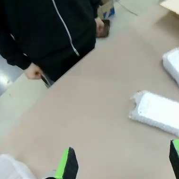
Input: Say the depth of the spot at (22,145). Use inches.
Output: Somewhere near 20.6 inches.
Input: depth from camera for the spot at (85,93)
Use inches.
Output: The depth is 21.8 inches.
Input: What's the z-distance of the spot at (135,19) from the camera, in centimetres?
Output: 65.6 centimetres.
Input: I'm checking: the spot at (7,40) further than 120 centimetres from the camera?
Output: no
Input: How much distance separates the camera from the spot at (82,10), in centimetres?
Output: Depth: 59.5 centimetres.
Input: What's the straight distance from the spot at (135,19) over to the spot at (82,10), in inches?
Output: Straight line: 8.8 inches.
